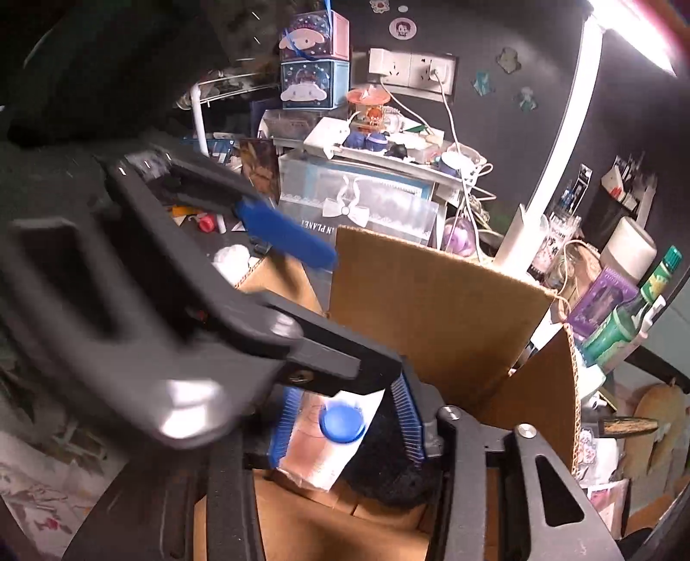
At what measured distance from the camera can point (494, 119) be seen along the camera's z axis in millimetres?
334

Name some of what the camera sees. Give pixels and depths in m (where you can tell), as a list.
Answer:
- cluttered shelf [380, 147]: 0.332 m
- blue disc [341, 421]
- box [431, 311]: 0.171 m

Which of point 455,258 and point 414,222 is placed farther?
point 414,222

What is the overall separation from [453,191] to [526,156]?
0.696 feet

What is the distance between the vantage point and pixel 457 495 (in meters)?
0.044

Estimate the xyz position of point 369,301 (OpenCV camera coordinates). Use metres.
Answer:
(0.018, 0.005, 0.186)

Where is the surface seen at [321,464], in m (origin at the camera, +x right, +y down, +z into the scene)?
(-0.018, 0.139, 0.184)

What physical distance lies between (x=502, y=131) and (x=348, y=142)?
0.279 metres

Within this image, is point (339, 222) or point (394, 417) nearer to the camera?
point (394, 417)

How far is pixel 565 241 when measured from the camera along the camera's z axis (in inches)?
12.83

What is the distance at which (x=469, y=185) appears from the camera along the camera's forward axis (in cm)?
28.6

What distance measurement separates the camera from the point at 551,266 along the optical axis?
35.8 cm

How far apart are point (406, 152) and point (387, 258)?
0.784 ft

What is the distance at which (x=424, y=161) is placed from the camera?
1.074 ft

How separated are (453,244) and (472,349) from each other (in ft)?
0.797

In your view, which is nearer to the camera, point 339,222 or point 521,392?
point 521,392

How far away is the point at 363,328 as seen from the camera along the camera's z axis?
7.93 inches

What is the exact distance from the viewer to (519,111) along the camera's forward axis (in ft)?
0.977
